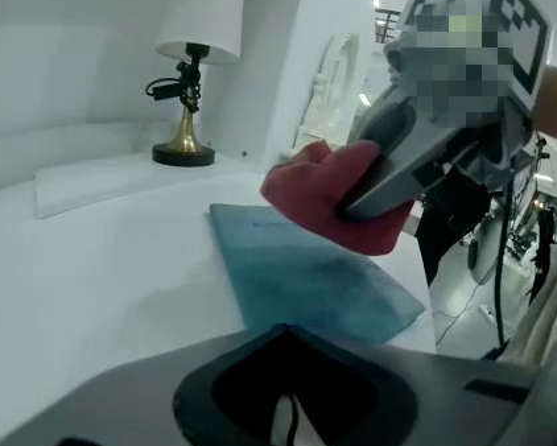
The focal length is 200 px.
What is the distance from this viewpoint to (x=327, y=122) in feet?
3.31

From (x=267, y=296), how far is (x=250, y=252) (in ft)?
0.16

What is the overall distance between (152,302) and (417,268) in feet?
0.94

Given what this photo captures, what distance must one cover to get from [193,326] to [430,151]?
173mm

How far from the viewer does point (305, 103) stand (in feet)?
2.97

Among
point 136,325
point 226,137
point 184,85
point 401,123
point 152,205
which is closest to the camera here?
point 136,325

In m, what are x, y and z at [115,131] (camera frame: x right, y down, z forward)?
(-0.340, -0.193, 0.326)

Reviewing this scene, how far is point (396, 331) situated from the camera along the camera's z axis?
12.4 centimetres

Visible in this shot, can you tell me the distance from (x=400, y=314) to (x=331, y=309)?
2.44 inches

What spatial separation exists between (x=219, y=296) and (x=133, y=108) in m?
0.47

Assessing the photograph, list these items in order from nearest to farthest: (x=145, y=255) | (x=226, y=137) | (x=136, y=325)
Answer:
1. (x=136, y=325)
2. (x=145, y=255)
3. (x=226, y=137)

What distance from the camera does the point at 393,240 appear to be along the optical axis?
0.463ft

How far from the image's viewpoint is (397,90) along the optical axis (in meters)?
0.12

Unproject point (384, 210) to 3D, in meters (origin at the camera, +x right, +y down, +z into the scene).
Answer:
(0.074, -0.009, 0.127)

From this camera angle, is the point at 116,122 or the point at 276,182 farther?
the point at 116,122

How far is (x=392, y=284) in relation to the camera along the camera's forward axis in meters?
0.17

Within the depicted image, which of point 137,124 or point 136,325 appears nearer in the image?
point 136,325

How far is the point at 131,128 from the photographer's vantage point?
0.35 metres

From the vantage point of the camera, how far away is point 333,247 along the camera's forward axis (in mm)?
213

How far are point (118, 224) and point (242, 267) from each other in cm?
14.2

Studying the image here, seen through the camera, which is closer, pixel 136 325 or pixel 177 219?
pixel 136 325

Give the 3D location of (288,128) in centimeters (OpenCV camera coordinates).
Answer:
(4.6, -44.8, 88.7)

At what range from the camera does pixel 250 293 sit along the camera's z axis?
0.14 meters
